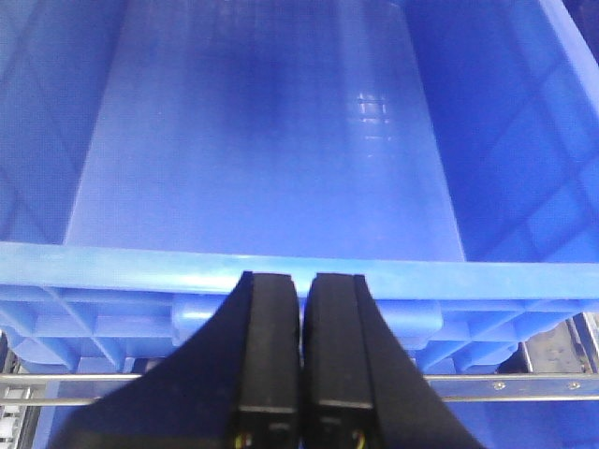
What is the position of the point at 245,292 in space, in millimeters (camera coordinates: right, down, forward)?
(-9, 20, 102)

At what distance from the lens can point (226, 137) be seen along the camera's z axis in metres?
0.396

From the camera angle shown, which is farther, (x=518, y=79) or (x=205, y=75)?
(x=205, y=75)

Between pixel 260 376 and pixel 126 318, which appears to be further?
pixel 126 318

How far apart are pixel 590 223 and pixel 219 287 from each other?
21.9 cm

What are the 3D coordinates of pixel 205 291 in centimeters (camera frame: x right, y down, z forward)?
(-3.0, 3.1, 16.4)

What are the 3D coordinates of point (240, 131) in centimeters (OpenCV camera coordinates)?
(-4.2, -6.3, 40.3)

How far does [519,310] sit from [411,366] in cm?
15.4

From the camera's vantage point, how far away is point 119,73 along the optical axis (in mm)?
419

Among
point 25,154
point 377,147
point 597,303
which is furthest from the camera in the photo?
point 377,147

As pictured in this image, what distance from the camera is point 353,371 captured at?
0.079 m

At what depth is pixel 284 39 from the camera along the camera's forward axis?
487mm

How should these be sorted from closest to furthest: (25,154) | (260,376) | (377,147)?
(260,376) → (25,154) → (377,147)

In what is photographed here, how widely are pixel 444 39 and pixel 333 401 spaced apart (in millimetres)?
456

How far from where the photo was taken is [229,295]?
101 millimetres

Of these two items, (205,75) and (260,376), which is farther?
(205,75)

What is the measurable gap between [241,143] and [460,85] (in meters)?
0.194

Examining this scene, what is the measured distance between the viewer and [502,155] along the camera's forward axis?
330mm

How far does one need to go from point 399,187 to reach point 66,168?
10.17 inches

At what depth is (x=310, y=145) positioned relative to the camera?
405 mm

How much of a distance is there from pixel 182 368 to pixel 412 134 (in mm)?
387

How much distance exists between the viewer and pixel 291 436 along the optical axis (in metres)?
0.074

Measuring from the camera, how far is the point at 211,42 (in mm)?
465
